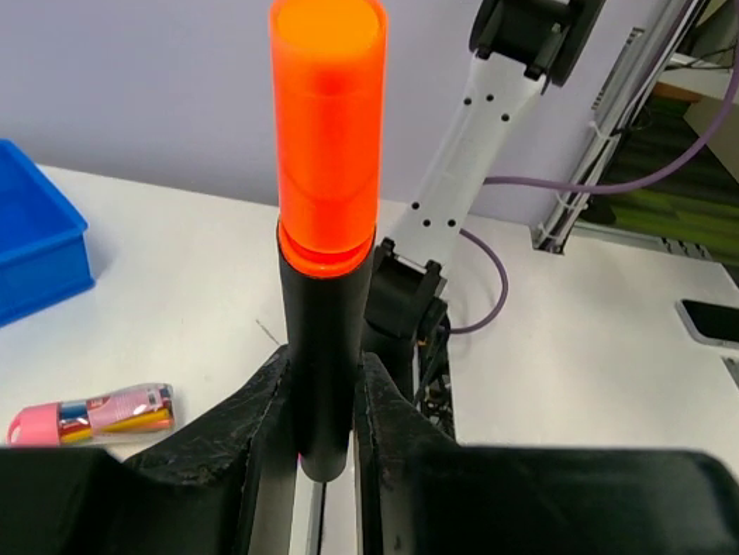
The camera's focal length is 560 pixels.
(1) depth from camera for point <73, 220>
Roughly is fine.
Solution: About 55 cm.
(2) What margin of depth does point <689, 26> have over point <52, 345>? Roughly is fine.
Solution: 8 cm behind.
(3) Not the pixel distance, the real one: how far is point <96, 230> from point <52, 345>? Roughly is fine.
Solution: Best guess: 18 cm.
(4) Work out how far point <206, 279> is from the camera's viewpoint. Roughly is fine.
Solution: Point <206, 279> sits about 65 cm away.
